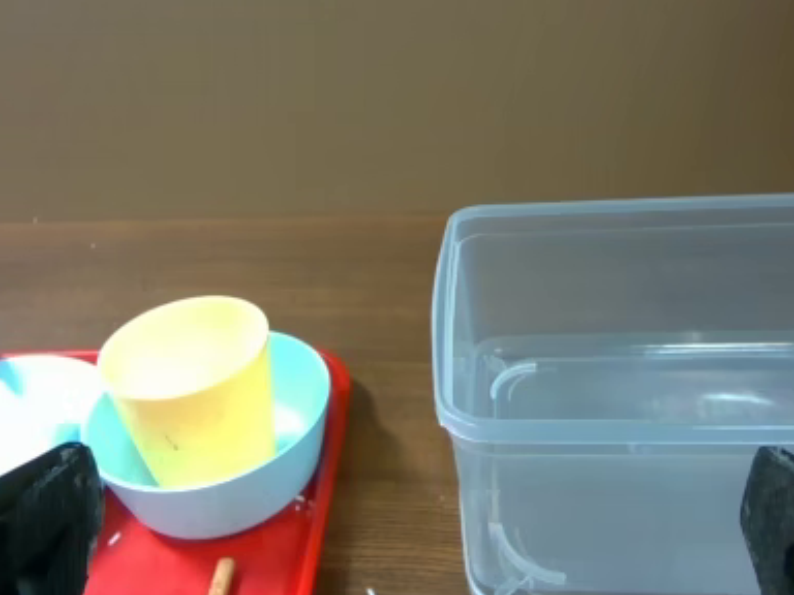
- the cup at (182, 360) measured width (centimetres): 6.5
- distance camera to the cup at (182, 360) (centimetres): 31.2
